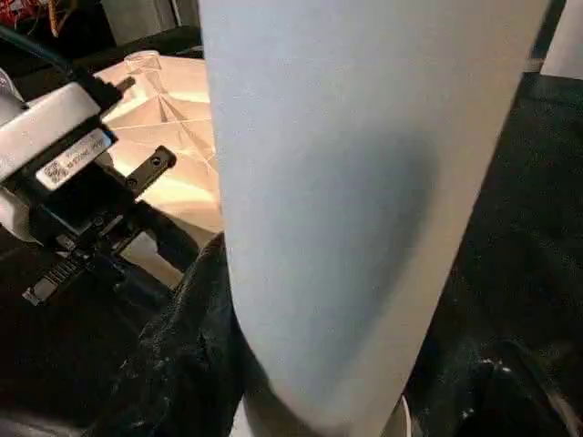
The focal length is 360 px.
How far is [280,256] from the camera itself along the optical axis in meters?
0.06

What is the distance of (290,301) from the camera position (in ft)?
0.20

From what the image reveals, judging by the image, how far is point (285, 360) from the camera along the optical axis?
2.68 inches

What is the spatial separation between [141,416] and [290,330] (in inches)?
1.03

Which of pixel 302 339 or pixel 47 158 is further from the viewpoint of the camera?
pixel 47 158

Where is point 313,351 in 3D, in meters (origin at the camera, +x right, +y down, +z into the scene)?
(0.004, 0.024, 0.065)

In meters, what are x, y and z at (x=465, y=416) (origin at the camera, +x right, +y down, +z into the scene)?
(0.031, 0.035, 0.064)

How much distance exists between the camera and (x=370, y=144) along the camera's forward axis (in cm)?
4.5

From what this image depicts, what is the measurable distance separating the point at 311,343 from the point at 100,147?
6.83 inches

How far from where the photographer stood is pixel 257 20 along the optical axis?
42 millimetres

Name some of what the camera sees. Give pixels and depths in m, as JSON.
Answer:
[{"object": "leg", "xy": [354, 199], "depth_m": 0.049}]

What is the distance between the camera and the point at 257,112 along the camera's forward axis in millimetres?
48

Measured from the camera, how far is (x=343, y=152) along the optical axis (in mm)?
46

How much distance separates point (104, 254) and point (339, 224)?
0.670 feet

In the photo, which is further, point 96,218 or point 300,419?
point 96,218

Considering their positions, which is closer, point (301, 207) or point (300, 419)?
point (301, 207)

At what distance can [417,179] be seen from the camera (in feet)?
0.16
